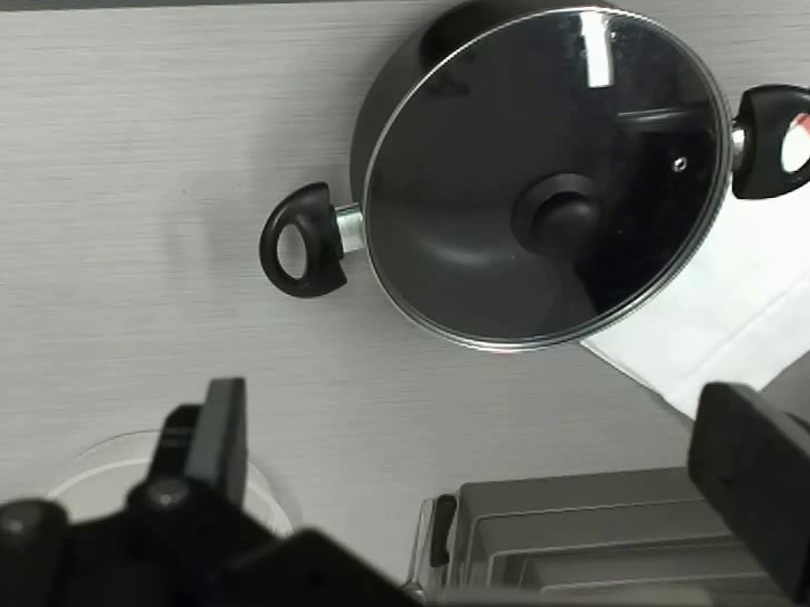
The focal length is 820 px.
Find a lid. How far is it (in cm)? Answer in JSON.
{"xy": [548, 179], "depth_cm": 51.3}
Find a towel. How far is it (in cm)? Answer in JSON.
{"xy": [806, 252], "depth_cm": 72.0}
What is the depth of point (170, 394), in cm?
74.1
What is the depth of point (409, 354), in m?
0.743
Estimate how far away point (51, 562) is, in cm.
10.1
